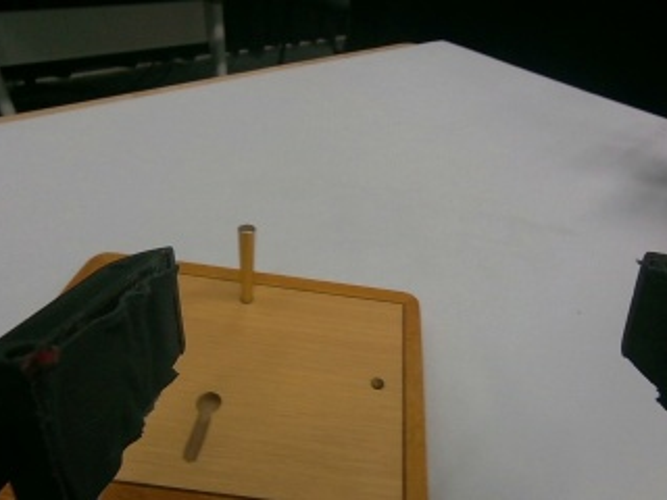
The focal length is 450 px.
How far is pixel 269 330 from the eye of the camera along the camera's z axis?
0.212m

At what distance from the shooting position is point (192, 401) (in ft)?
0.596

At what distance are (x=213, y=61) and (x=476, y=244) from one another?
178.5 cm

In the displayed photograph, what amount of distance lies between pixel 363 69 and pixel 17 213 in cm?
42.0

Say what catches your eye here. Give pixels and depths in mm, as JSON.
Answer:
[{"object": "thin upright peg", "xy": [246, 261], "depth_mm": 211}, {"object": "board", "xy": [315, 365], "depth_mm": 198}]

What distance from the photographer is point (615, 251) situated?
316mm

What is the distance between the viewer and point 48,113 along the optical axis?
1.343ft

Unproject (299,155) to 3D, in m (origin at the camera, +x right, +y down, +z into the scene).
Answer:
(-0.029, -0.081, 0.388)

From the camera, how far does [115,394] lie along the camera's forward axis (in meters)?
0.068

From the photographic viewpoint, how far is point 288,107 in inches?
18.24

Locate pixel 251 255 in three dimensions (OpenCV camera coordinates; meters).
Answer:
(-0.037, 0.002, 0.210)

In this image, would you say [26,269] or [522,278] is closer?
[26,269]

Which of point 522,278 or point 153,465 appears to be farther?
point 522,278

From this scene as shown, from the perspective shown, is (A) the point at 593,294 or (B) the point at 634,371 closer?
(B) the point at 634,371

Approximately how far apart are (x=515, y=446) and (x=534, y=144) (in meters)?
0.336

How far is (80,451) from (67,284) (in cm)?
21.8

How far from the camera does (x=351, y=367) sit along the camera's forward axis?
199 millimetres

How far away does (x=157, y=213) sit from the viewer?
31.0 centimetres
